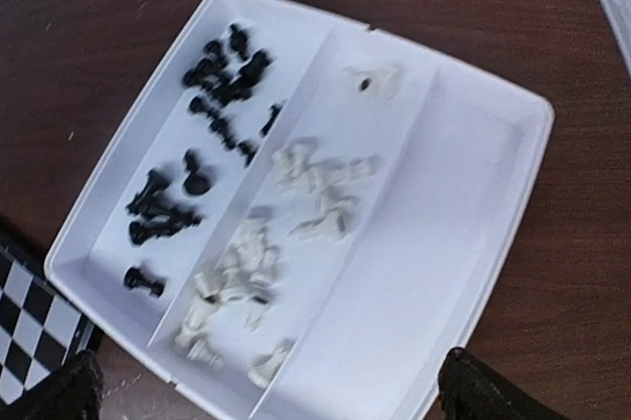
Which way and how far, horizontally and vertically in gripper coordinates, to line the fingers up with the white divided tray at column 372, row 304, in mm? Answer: 65 mm to the right and 86 mm down
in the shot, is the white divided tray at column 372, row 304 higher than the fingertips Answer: yes
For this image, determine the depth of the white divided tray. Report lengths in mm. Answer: 235 mm
